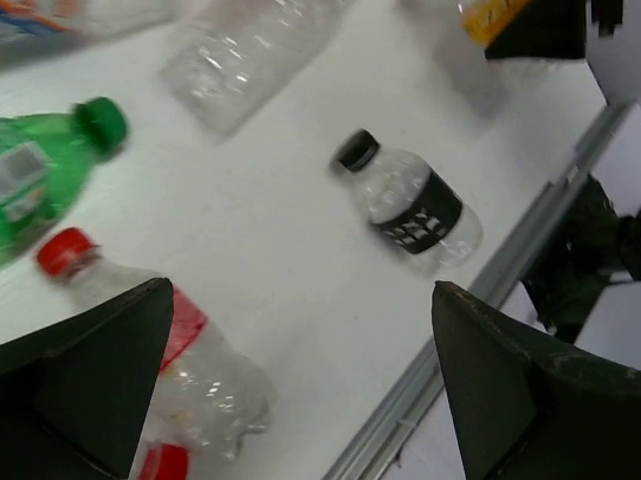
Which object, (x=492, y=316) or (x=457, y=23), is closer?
(x=492, y=316)

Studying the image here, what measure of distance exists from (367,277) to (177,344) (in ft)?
0.60

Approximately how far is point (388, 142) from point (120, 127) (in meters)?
0.23

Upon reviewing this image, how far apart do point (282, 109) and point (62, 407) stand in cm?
30.5

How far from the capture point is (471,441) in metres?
0.11

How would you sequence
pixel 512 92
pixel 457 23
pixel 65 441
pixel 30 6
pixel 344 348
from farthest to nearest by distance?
pixel 512 92 → pixel 457 23 → pixel 344 348 → pixel 30 6 → pixel 65 441

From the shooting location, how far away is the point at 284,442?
0.33 meters

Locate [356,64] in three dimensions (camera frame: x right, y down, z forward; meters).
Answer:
(0.032, -0.154, 0.406)

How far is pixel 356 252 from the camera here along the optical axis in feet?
1.25

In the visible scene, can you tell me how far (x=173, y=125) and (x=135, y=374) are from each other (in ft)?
0.76

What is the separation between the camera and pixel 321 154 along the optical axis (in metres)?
0.38

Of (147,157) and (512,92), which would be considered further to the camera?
(512,92)

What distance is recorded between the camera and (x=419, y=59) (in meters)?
0.45

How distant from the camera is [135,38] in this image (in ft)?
1.01

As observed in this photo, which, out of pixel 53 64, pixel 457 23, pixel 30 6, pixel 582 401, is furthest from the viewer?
pixel 457 23

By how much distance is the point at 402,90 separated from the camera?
1.412ft

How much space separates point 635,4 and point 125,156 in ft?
2.13

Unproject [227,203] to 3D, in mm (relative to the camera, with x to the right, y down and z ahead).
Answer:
(-66, -26, 329)

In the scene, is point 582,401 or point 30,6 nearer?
point 582,401

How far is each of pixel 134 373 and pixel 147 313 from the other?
0.02 metres

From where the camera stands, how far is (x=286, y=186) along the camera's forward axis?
355 millimetres

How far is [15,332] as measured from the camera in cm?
25.5

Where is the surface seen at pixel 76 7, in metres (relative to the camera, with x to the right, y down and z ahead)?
(-0.135, -0.129, 0.253)
